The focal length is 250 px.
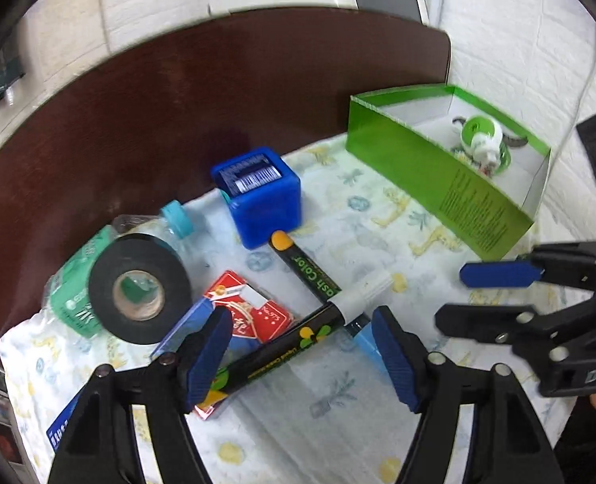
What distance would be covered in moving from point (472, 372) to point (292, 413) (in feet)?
0.34

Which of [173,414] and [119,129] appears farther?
[119,129]

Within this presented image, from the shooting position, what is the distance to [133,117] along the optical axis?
0.13 metres

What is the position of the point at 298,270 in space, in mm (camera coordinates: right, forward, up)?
(0, 167, -19)

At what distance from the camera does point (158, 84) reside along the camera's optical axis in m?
0.12

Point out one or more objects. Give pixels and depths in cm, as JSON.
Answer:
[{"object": "black tape roll", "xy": [140, 286], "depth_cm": 13.5}, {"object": "white-capped marker", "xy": [289, 345], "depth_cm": 11.7}, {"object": "red card packet", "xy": [246, 317], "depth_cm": 14.3}, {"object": "blue cube", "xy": [261, 194], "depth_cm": 15.8}, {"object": "orange-capped marker", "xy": [305, 271], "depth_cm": 16.4}, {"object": "counter", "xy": [145, 105], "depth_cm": 12.7}]

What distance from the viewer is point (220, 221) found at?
0.696ft

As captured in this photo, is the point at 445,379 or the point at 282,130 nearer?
the point at 445,379

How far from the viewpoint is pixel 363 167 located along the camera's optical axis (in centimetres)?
25.2

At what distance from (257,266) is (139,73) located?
0.17 metres

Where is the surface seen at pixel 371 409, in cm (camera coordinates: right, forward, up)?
(4.4, 11.8, -10.2)

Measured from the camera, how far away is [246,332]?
0.450 ft

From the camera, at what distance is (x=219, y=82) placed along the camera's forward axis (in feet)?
0.49

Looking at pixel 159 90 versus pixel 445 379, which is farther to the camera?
pixel 159 90

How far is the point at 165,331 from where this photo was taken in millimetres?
142

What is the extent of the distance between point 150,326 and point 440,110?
487mm

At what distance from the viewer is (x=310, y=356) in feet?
0.47

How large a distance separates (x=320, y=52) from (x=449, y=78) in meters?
0.31
